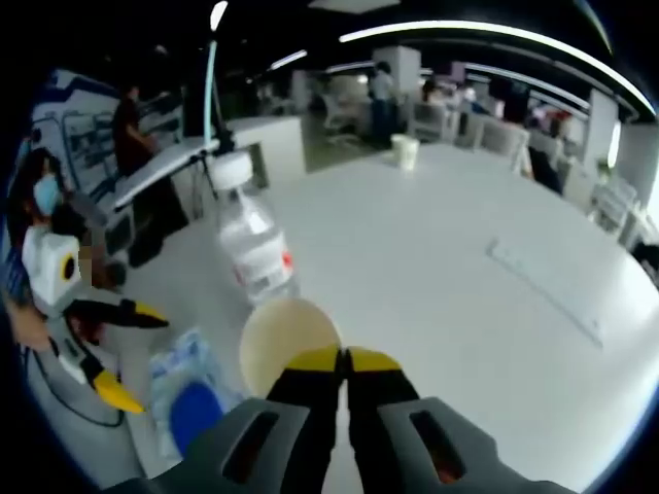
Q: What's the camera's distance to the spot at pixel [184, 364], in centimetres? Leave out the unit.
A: 17.2
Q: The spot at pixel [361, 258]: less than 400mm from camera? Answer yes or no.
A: Yes.
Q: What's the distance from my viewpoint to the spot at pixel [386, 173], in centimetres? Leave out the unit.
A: 52.8
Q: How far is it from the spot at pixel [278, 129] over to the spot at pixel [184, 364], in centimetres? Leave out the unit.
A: 184.4
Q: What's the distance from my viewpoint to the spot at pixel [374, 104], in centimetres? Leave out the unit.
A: 269.3
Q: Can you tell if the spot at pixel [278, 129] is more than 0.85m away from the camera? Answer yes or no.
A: Yes.
